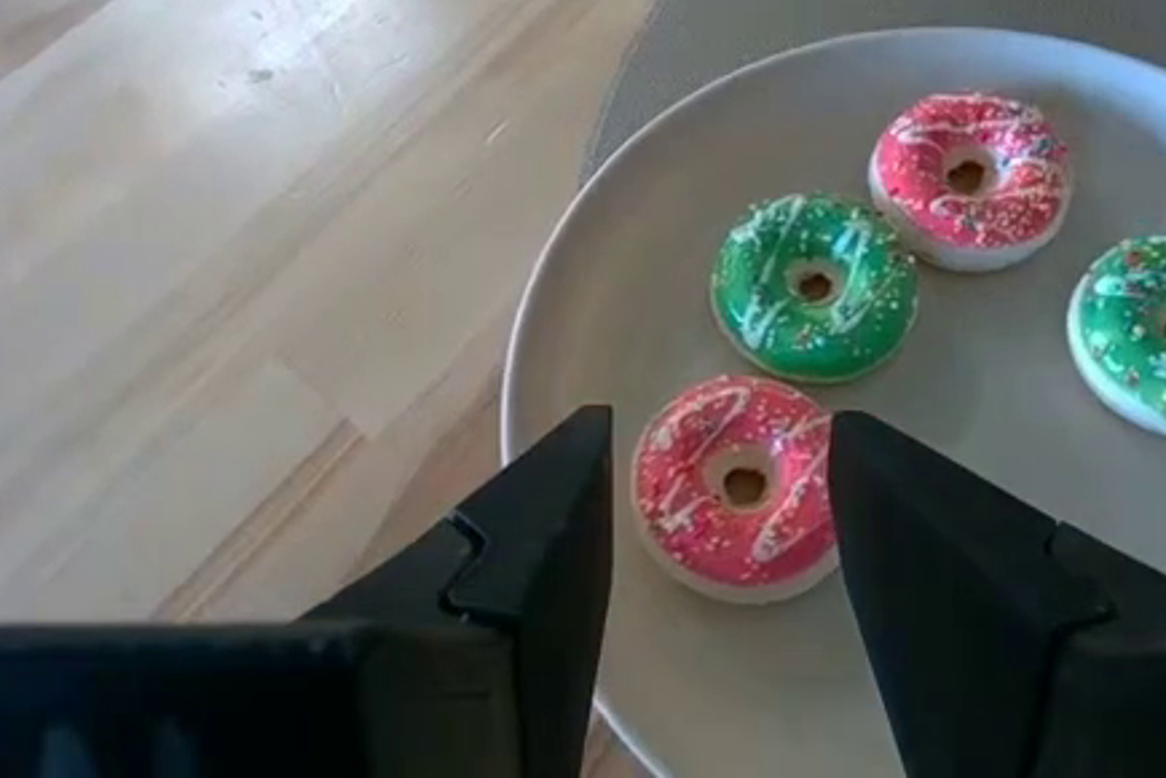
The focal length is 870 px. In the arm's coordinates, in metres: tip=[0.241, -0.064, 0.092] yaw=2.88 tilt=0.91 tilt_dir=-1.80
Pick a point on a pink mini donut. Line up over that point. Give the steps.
Pink mini donut: at (735, 484)
Spot straight below the gripper: (727, 611)
Error right in the image ~ 0.004 m
Error up in the image ~ 0.029 m
Image right, in the arm's axes = (cos(yaw), sin(yaw)) = (cos(2.88), sin(2.88)) = (-0.966, 0.259)
Image up, in the arm's axes = (-sin(yaw), cos(yaw)) = (-0.259, -0.966)
Move = error right * image right + error up * image up = 0.004 * (-0.966, 0.259) + 0.029 * (-0.259, -0.966) = (-0.011, -0.027) m
Target = tip + move = (0.241, -0.064) + (-0.011, -0.027) = (0.230, -0.091) m
Distance to move = sqrt((-0.011)**2 + (-0.027)**2) = 0.029 m
Lined up before the move (within 0.02 m)? 0.029 >= 0.02, so no
